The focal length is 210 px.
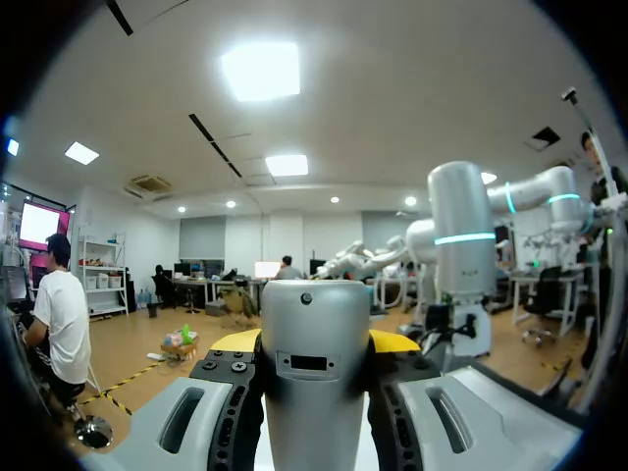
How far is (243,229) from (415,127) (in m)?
4.285

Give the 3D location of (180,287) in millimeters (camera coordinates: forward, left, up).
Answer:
(4223, 3432, -1090)

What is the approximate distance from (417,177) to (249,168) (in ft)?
9.655

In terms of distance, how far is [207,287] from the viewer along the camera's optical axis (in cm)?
442.6

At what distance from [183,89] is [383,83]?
1.858 m

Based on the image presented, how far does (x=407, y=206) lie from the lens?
188.54 inches

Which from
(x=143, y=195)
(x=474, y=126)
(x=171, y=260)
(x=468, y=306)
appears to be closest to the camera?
(x=468, y=306)

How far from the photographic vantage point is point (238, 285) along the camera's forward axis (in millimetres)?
4310

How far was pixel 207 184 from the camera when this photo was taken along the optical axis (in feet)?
11.187

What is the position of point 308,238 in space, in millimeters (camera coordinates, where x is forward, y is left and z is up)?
(4881, 249, 92)

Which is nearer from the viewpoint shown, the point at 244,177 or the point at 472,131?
the point at 472,131

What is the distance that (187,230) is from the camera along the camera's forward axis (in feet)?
15.461

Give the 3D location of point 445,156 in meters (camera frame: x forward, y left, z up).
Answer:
(2.559, -1.941, 1.324)

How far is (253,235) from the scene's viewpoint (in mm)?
4880

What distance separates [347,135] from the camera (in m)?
2.346

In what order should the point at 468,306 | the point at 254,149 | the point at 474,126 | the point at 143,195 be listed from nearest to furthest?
1. the point at 468,306
2. the point at 474,126
3. the point at 254,149
4. the point at 143,195

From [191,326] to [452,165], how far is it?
3964 mm

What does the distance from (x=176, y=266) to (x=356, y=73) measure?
5598mm

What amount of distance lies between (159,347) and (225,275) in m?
2.775

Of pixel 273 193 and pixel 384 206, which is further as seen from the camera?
pixel 384 206

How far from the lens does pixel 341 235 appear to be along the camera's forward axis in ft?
16.060

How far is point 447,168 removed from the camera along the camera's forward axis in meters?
0.240

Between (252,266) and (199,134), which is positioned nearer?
(199,134)
